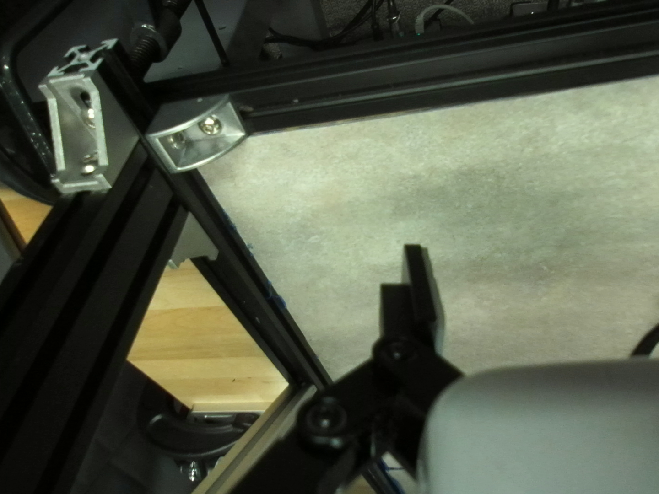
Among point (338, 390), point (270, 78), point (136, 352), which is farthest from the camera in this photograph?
point (136, 352)

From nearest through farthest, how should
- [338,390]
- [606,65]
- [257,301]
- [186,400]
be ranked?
[338,390] → [606,65] → [257,301] → [186,400]

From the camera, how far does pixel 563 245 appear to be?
23.5 cm

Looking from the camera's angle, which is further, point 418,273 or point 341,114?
point 341,114

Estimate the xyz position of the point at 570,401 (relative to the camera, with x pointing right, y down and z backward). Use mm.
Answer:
(36, 23, -72)

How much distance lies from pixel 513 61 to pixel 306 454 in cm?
14.5

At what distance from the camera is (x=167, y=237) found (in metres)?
0.199

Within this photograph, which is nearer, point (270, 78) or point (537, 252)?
point (270, 78)

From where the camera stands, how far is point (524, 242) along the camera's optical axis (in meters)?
0.237

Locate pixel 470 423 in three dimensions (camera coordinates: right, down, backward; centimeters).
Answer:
(2.1, 2.6, -7.1)

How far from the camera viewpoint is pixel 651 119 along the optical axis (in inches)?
6.91

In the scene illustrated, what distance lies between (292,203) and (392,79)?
0.263 feet

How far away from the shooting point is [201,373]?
40.7cm

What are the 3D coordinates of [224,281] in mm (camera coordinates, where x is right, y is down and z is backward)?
(-54, 18, -258)

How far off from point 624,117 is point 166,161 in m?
0.175

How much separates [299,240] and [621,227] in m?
0.155

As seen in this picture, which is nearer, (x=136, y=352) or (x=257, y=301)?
(x=257, y=301)

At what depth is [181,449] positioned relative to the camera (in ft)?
1.510

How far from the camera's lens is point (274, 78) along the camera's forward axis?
0.187 meters

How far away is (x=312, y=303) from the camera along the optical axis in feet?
0.985

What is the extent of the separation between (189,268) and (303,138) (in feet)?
0.410

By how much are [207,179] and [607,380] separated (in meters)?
0.188

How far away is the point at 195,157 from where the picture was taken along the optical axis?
19.9cm
